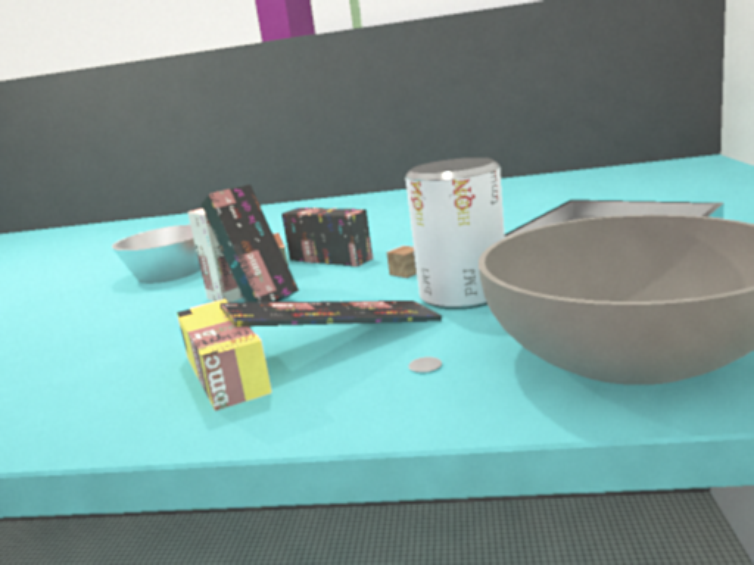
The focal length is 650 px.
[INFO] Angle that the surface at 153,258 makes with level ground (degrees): 69
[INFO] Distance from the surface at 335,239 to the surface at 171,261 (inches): 7.1
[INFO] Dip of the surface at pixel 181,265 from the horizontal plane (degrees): 66
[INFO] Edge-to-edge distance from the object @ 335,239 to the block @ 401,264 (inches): 2.1
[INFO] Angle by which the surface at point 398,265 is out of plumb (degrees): 1
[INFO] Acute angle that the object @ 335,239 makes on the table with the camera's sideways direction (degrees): 37
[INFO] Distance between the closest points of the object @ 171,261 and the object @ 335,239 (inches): 3.4
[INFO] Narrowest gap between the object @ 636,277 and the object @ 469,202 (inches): 1.4
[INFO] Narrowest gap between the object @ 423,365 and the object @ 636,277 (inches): 1.8
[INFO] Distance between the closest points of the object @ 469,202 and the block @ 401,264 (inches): 1.6
